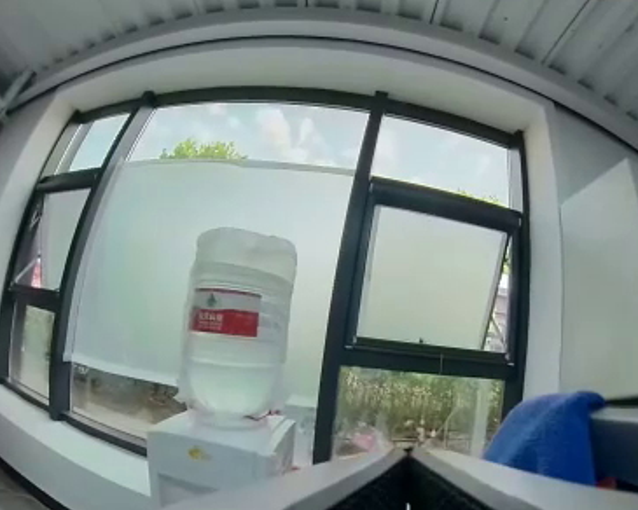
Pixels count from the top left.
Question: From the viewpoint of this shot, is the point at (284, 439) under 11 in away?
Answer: No

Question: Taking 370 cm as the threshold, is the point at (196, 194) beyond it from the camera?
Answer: No

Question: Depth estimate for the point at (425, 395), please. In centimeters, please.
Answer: Approximately 113.9 cm

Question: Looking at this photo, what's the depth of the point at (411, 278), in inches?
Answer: Approximately 51.6 in

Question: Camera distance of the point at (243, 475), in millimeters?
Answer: Approximately 437 mm

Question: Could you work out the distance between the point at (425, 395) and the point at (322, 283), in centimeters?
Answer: Approximately 78.7 cm

